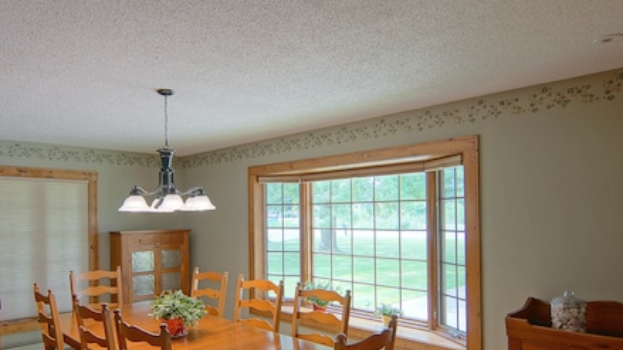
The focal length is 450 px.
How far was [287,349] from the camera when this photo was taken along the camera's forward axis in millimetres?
2476

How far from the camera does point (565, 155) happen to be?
294 cm

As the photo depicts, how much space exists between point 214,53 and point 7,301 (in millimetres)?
3868

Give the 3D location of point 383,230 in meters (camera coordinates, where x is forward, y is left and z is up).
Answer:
(4.10, -0.63, -0.50)

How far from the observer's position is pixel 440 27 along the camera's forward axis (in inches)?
79.7

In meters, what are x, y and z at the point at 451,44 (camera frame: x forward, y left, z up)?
(2.23, -0.64, 0.60)

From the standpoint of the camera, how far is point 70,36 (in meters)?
1.90

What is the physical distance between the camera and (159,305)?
2661 millimetres

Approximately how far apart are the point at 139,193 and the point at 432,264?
233 cm

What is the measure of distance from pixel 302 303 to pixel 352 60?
266cm

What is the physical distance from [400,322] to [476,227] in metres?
1.18

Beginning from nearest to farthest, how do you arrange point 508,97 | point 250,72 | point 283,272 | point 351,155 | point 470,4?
point 470,4 < point 250,72 < point 508,97 < point 351,155 < point 283,272

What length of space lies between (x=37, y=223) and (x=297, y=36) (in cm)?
397

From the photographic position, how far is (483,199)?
10.7 ft

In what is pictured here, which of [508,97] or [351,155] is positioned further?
[351,155]

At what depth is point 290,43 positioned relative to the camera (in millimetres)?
2115

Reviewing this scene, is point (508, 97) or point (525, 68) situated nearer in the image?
point (525, 68)

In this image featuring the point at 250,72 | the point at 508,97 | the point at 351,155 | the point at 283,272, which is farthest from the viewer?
the point at 283,272

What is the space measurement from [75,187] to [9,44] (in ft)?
10.7

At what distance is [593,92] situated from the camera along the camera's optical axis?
9.38 ft

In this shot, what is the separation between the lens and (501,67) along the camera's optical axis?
2.62m

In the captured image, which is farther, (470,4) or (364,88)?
(364,88)

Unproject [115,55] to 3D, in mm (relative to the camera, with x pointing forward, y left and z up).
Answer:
(2149, 955, 578)
